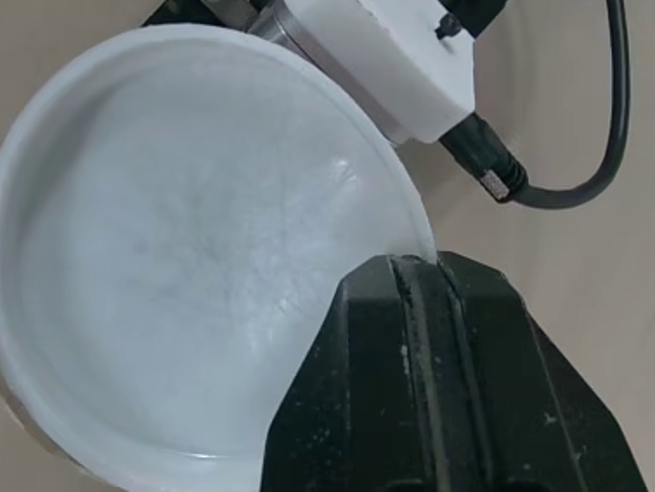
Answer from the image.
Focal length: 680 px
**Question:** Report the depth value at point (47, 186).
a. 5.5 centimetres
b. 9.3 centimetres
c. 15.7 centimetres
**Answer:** b.

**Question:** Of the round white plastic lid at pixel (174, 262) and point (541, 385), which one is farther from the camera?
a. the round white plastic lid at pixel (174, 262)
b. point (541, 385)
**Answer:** a.

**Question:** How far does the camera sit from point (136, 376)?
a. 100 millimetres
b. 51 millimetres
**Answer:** a.

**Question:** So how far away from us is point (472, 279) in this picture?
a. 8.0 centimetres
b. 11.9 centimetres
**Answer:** a.

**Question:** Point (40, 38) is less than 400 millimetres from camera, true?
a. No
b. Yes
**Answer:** b.

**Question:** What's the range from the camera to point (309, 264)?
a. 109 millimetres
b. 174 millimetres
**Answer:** a.

